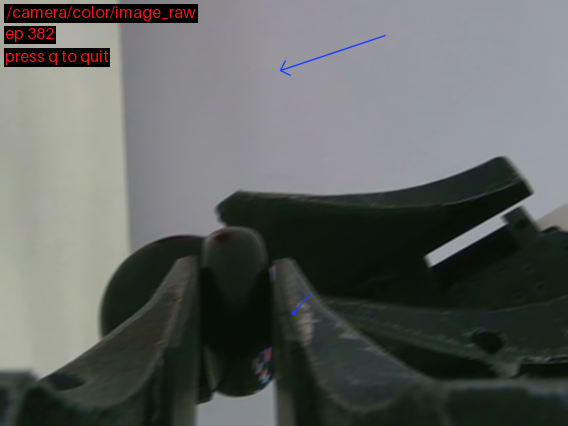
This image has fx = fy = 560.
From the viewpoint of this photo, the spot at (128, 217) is 74.9 cm away.
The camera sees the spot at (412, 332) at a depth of 16.7 cm.
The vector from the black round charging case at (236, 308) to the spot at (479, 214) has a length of 13.0 cm.
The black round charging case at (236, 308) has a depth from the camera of 13.6 cm.
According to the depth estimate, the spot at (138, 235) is 75.5 cm from the camera.
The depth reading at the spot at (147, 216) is 75.0 cm.
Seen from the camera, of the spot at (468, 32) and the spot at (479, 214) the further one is the spot at (468, 32).
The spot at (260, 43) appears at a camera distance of 72.2 cm.
